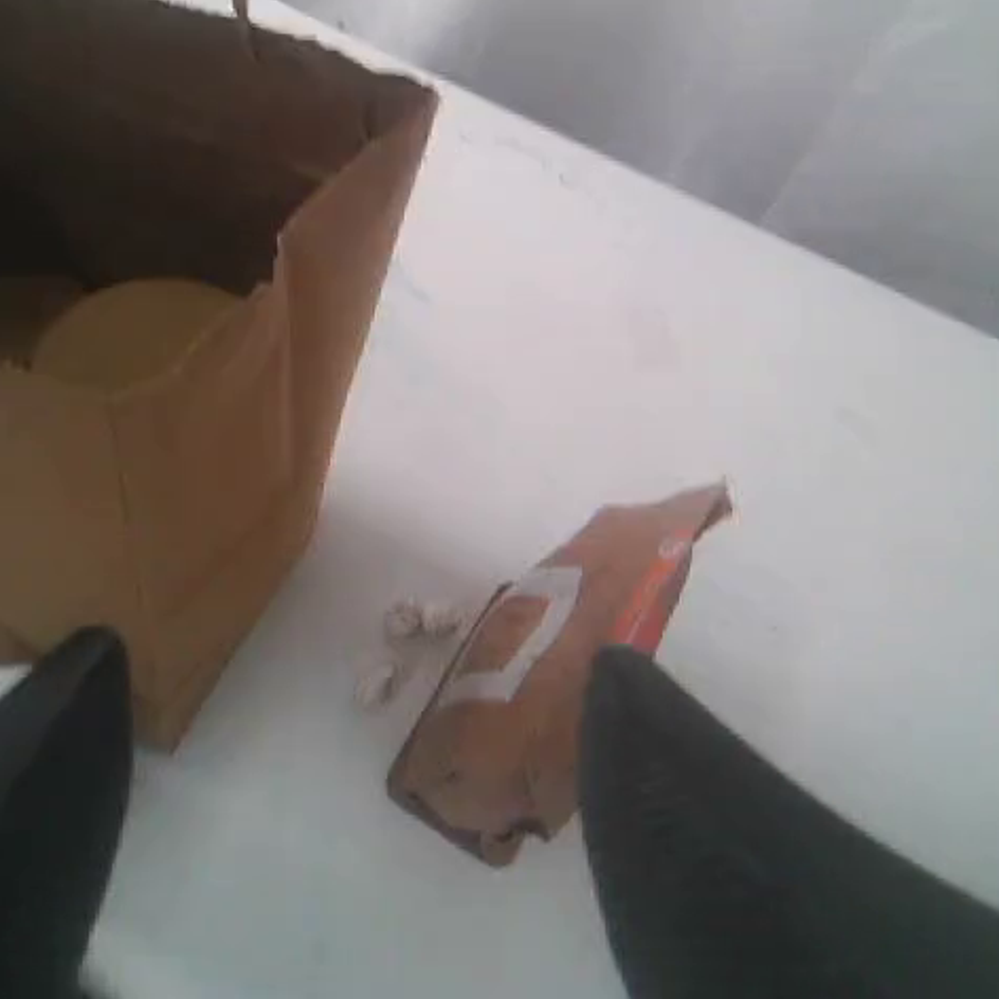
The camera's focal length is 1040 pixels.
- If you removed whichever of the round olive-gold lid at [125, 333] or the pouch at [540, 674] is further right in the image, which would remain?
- The round olive-gold lid.
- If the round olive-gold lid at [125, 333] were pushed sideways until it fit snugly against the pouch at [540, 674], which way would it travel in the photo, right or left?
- Right.
